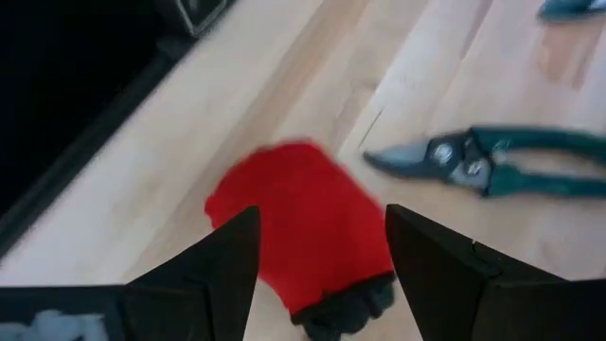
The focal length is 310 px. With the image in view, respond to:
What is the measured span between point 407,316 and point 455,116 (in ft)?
0.46

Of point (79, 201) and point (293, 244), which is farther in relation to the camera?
point (79, 201)

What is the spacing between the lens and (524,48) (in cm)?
24.0

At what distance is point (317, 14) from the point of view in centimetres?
25.2

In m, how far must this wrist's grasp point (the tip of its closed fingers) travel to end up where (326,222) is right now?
0.04

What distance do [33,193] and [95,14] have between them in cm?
14.4

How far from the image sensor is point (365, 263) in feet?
0.46

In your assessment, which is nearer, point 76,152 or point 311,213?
point 311,213

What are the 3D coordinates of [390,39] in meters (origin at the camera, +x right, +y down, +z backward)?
(0.070, -0.102, -0.243)

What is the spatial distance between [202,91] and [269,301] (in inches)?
6.01

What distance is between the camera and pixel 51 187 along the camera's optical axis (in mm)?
203

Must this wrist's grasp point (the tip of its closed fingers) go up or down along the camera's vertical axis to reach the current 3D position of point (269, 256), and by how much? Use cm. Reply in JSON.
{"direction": "down", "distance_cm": 2.3}

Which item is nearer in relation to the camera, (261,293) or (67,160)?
(261,293)

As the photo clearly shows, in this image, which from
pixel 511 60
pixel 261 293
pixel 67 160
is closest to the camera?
pixel 261 293

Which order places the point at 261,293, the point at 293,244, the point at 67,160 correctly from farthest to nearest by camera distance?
the point at 67,160 → the point at 261,293 → the point at 293,244

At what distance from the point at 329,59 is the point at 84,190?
19.5 cm

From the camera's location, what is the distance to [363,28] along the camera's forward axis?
24.7 cm

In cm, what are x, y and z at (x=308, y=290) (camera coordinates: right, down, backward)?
(0.3, 5.5, -14.0)

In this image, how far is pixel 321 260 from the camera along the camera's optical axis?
5.62 inches

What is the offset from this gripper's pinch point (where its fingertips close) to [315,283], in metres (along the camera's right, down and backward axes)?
(-0.004, 0.034, -0.031)

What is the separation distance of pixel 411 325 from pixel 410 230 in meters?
0.12

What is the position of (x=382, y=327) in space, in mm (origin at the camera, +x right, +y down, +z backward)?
(45, 90, -174)

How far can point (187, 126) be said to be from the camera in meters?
0.22

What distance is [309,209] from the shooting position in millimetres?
150

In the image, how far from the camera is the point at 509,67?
0.23 meters

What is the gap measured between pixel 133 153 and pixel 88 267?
76mm

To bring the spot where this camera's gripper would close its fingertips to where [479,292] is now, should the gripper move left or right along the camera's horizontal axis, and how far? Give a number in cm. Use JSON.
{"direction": "right", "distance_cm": 2.5}
